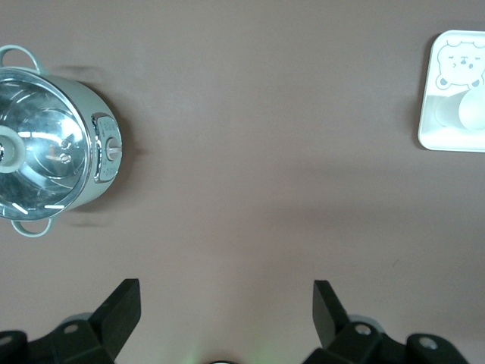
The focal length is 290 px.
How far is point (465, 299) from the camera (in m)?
0.653
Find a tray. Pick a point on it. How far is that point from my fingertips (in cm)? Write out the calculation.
Where the fingertips would meet: pixel (226, 296), depth ~ 16.4 cm
Tray: pixel (433, 83), depth ~ 56.4 cm
Forward = object depth - fingertip depth = 56.4 - 16.4 = 40.0 cm
Right of the fingertips ~ 37.7 cm
Down from the fingertips ~ -26.0 cm
Straight-line distance = sqrt(forward**2 + right**2 + down**2) = sqrt(40.0**2 + 37.7**2 + (-26.0)**2) = 60.8 cm
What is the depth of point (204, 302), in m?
0.660
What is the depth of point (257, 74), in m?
0.568
